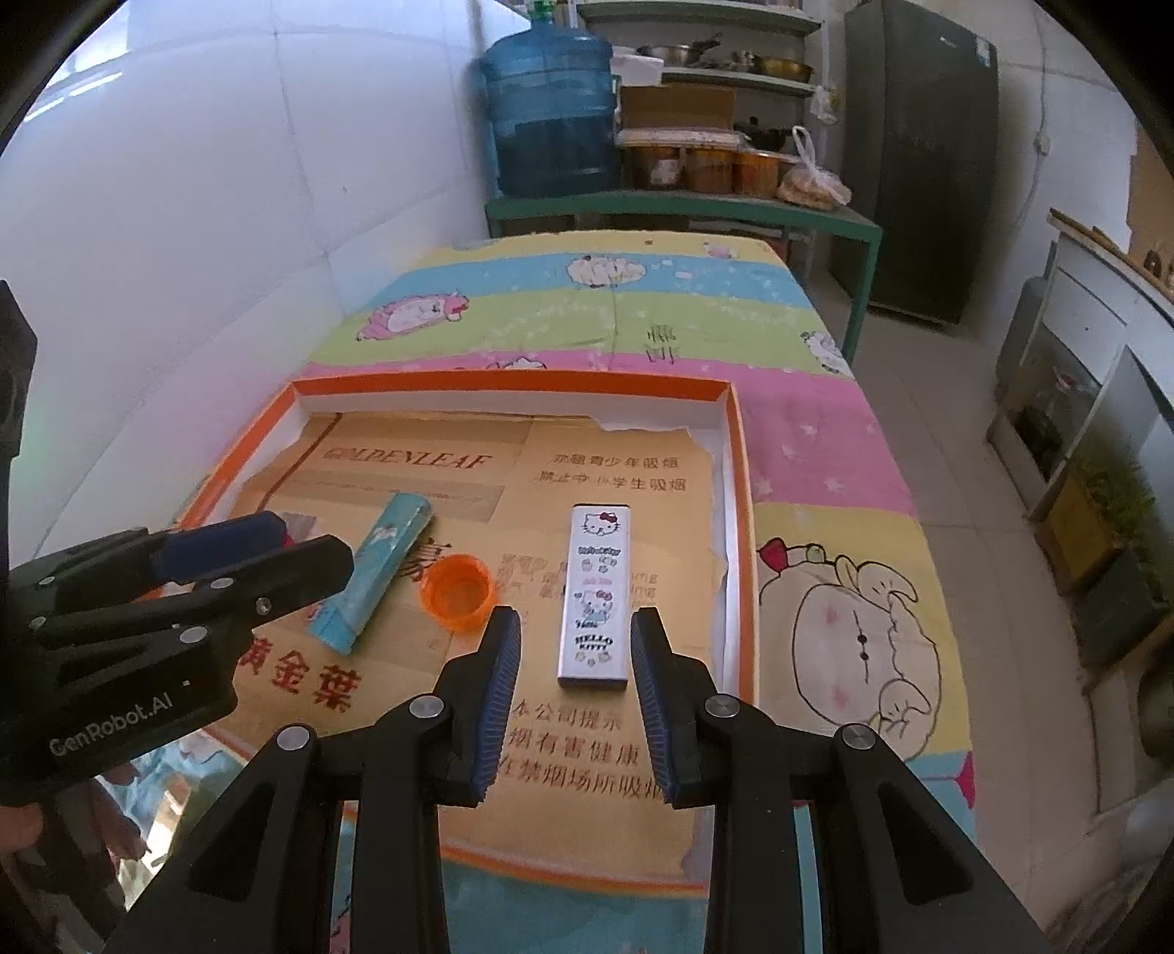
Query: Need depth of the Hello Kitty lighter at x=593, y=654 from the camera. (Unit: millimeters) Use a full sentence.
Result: From where the picture was taken, the Hello Kitty lighter at x=593, y=654 is about 155 mm away.
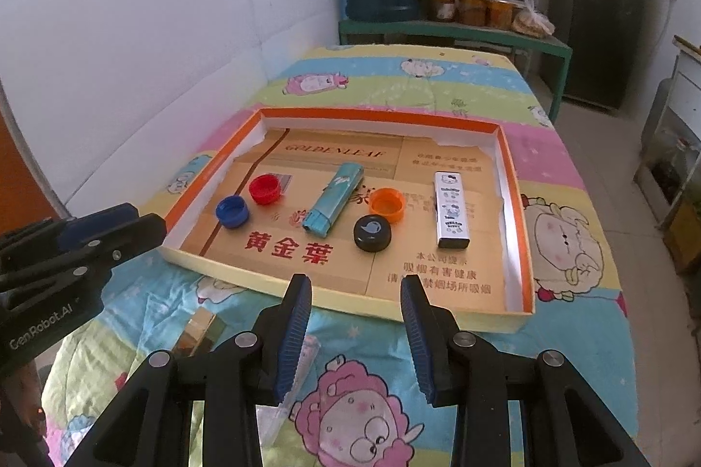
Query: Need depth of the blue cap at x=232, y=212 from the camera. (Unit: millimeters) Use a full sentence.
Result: From where the picture was taken, the blue cap at x=232, y=212 is about 260 mm away.
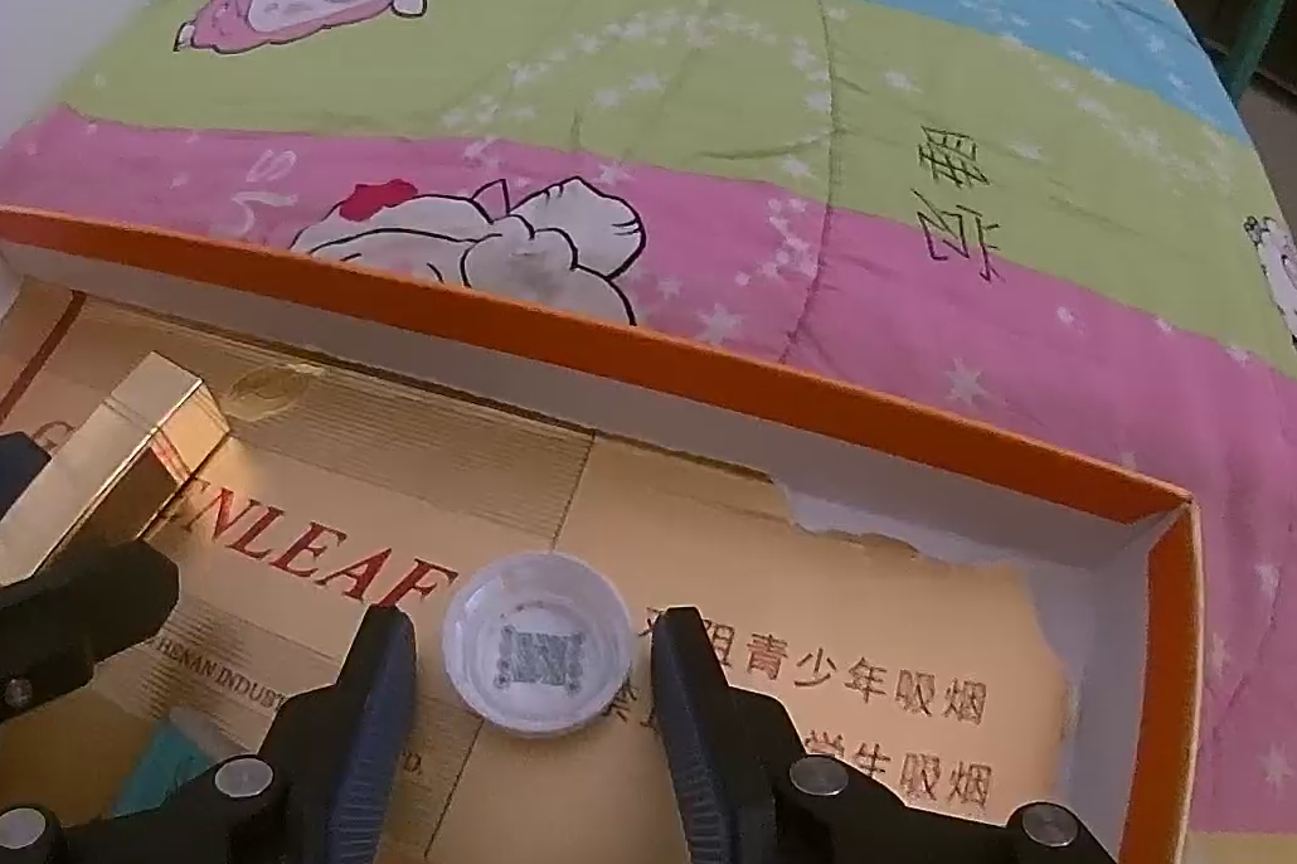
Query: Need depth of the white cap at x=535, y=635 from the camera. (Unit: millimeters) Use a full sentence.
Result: From where the picture was taken, the white cap at x=535, y=635 is about 126 mm away.
